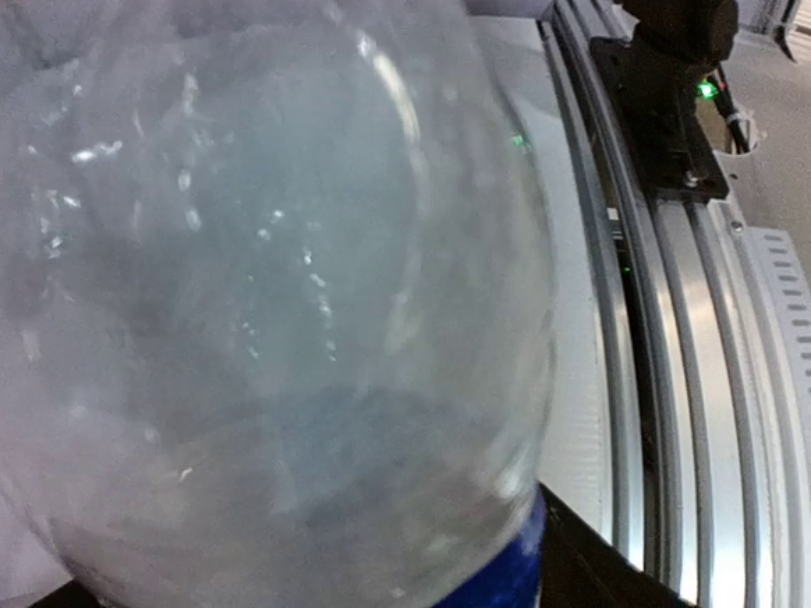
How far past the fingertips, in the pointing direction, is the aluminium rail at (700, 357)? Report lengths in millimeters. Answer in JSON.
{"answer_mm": 107}

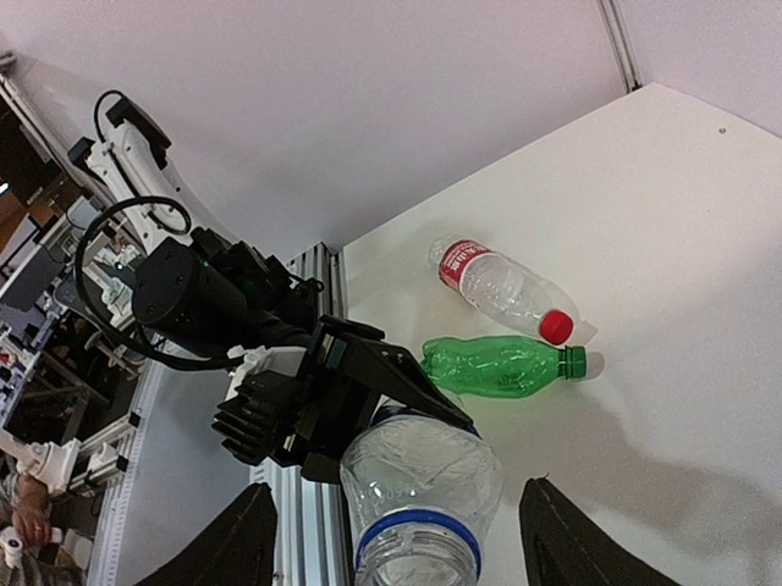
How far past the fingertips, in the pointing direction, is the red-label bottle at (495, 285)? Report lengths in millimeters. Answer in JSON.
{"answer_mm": 343}

